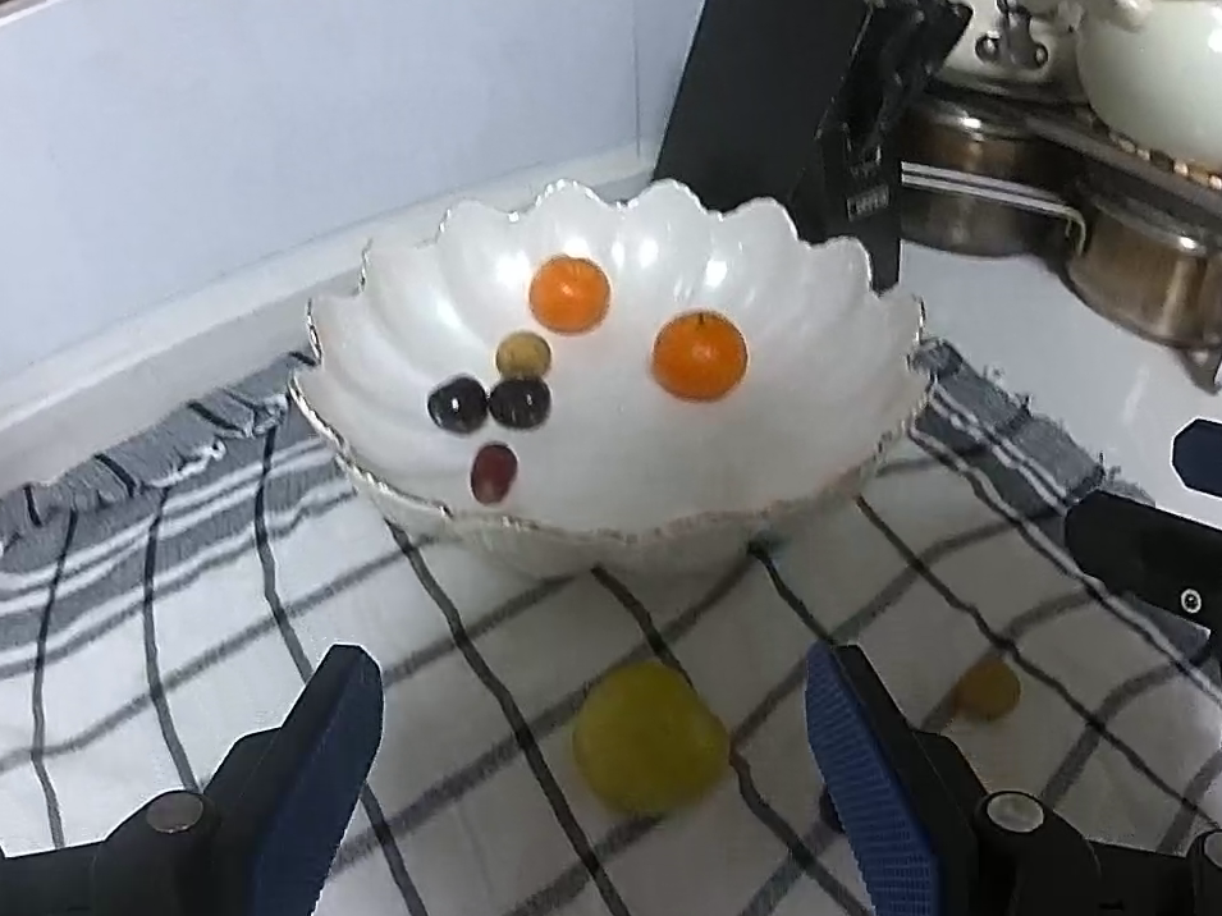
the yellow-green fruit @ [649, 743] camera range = 218 millimeters
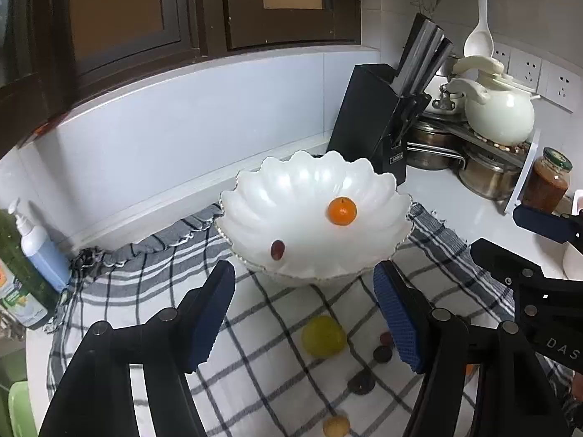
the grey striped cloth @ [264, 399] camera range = 207 millimeters
